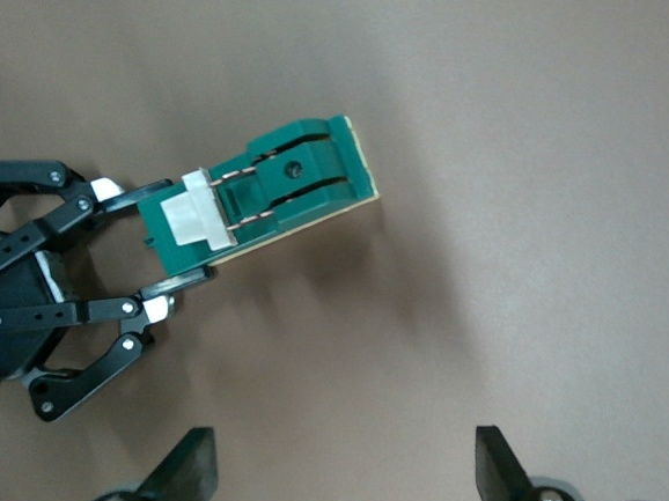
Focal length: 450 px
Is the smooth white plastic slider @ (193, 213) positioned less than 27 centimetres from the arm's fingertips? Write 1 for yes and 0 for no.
1
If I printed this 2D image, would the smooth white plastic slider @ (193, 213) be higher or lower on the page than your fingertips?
higher
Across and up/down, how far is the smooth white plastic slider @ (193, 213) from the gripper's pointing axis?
7.4 centimetres to the left / 8.5 centimetres up
